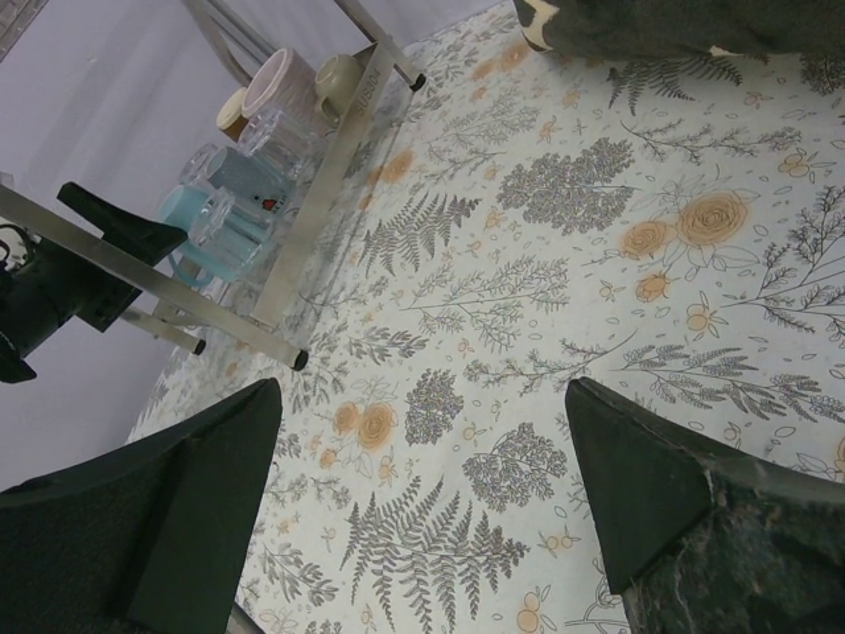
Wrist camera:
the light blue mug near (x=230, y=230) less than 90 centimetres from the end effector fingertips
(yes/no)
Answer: Yes
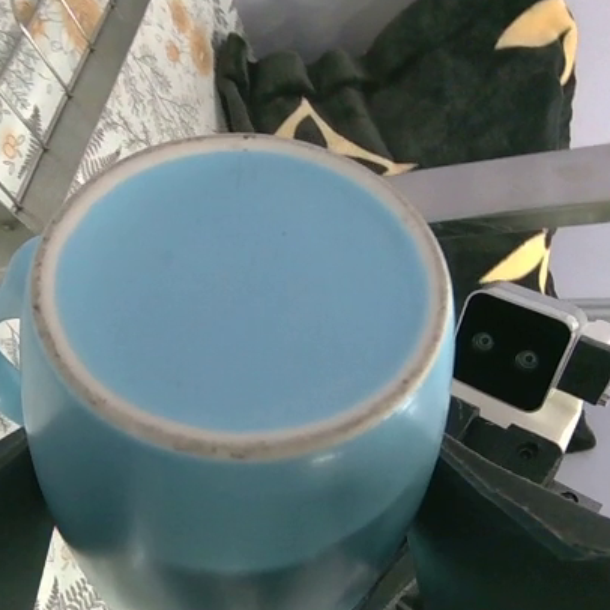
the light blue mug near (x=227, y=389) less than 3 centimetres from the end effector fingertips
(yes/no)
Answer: No
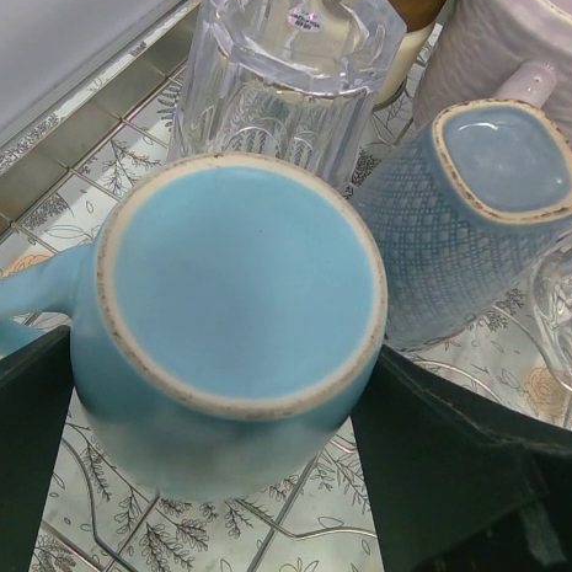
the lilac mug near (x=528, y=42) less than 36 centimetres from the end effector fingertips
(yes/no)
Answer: Yes
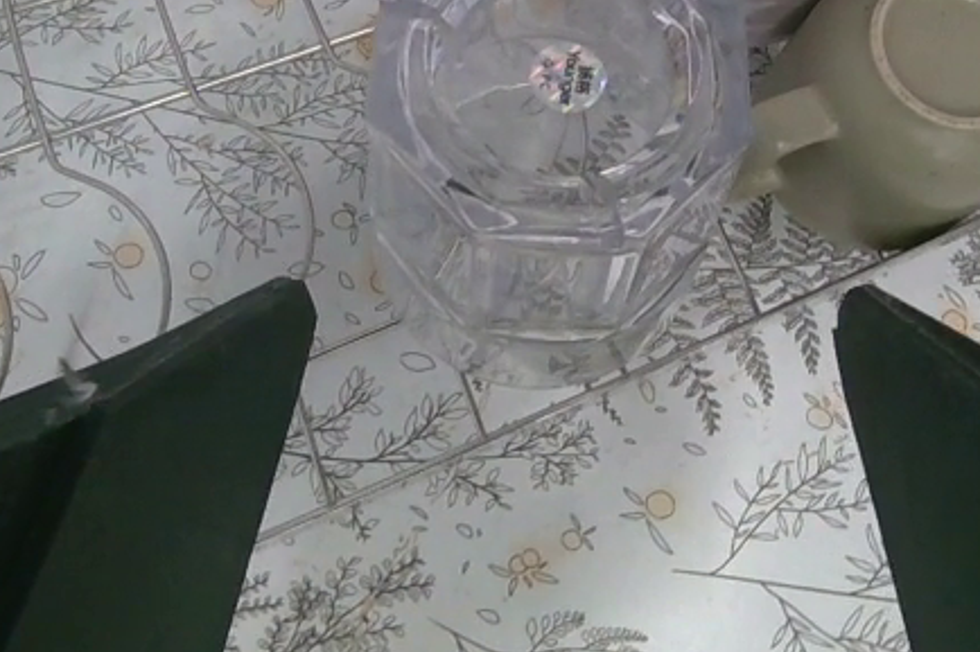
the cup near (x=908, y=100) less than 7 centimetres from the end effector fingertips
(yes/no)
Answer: No
